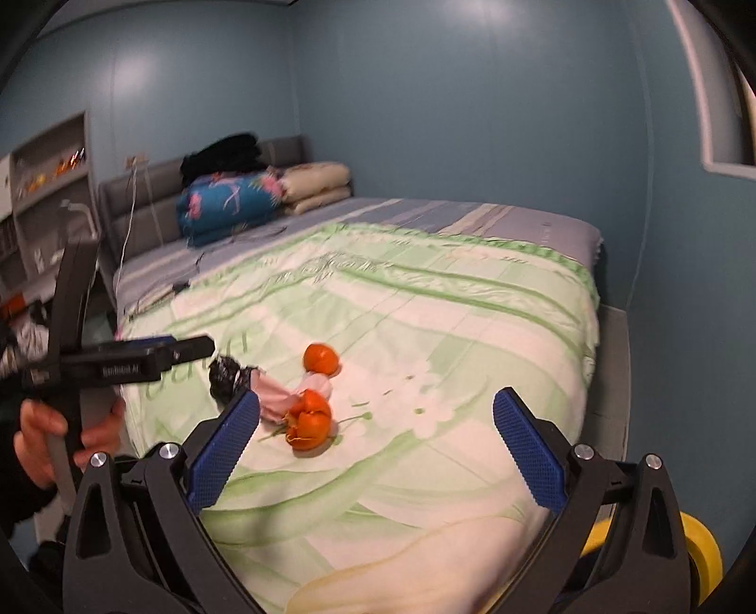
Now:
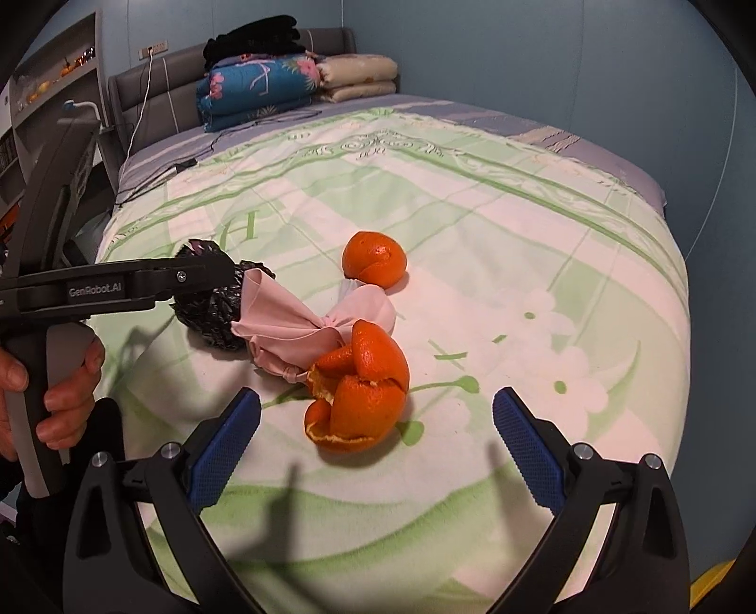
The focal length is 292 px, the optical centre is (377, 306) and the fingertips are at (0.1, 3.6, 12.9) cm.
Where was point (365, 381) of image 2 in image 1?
[308, 412]
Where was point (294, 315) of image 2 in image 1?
[277, 390]
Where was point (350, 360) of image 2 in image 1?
[303, 406]
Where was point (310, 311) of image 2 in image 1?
[286, 388]
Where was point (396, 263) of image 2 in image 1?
[333, 359]
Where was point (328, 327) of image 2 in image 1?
[294, 394]
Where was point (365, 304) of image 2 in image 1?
[314, 383]
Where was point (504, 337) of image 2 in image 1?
[390, 391]
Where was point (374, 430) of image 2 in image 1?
[315, 434]
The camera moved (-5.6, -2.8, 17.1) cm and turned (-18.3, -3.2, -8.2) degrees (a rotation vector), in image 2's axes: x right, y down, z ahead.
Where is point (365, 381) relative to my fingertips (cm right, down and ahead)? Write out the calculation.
Same point in image 1: (308, 412)
Lens distortion: too large to triangulate
Depth by eye: about 12.5 cm
Right of the camera = (x - centre x) * depth / focal length = (365 - 377) * 12.5 / 292 = -0.5 cm
Down from the camera = (y - centre y) * depth / focal length = (381 - 306) * 12.5 / 292 = 3.2 cm
From the fingertips = (right, down, depth) - fingertips = (-0.5, 3.2, 12.5) - (0.1, 3.6, 12.9) = (-0.6, -0.4, -0.4) cm
Between the fingers? yes
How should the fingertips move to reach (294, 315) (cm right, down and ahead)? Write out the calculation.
Same point in image 1: (277, 390)
Lens distortion: too large to triangulate
Depth by eye: about 15.4 cm
Right of the camera: about -4.6 cm
Down from the camera: about 0.5 cm
From the fingertips = (right, down, depth) - fingertips = (-4.6, 0.5, 15.4) - (0.1, 3.6, 12.9) = (-4.7, -3.1, 2.5) cm
Between the fingers? no
